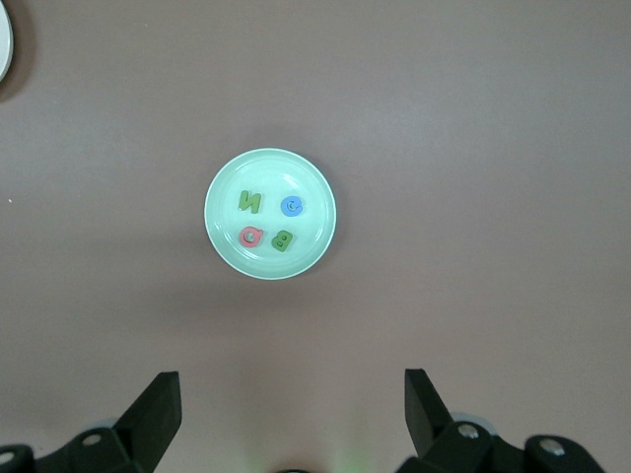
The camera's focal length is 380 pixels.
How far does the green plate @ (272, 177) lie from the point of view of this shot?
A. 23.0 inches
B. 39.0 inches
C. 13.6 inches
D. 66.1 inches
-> A. 23.0 inches
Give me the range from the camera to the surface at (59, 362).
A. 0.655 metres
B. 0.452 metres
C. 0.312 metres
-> A. 0.655 metres
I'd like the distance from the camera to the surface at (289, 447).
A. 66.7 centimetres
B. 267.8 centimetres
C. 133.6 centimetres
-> A. 66.7 centimetres
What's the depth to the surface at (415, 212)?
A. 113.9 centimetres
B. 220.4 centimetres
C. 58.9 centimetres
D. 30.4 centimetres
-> C. 58.9 centimetres
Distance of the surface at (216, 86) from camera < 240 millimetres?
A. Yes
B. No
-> B. No
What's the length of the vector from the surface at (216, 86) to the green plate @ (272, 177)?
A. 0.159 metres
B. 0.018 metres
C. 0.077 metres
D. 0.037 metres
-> A. 0.159 metres
